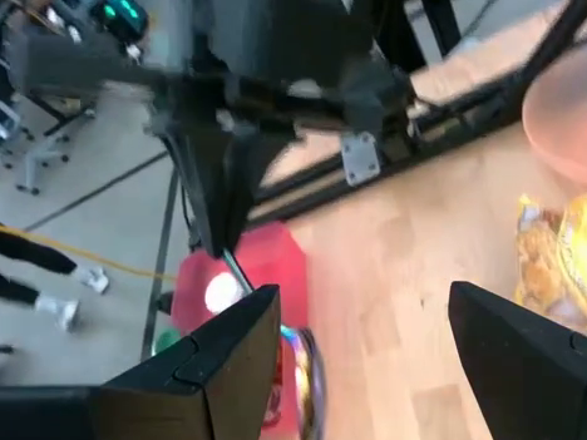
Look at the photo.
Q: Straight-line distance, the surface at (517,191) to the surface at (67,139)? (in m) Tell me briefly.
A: Around 4.315 m.
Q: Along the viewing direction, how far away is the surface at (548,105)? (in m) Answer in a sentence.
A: It's roughly 0.418 m from the lens.
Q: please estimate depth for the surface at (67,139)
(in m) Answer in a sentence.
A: The surface at (67,139) sits about 3.976 m away.
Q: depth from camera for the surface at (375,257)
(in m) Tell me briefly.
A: About 0.508 m.
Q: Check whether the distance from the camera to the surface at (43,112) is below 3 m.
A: no
